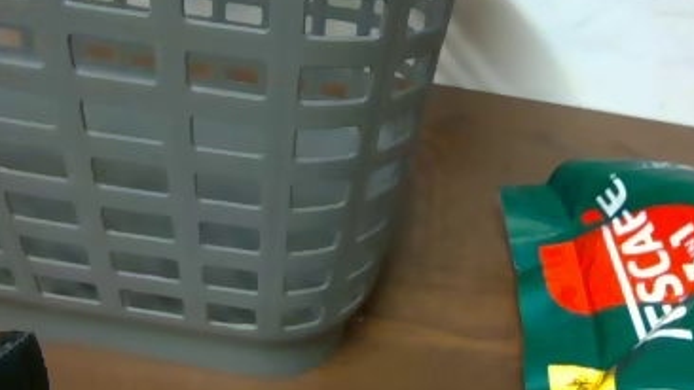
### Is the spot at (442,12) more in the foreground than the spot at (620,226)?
yes

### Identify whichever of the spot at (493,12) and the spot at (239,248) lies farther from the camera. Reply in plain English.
I'd go with the spot at (493,12).

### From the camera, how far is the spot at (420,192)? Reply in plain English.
Close to 456 mm.

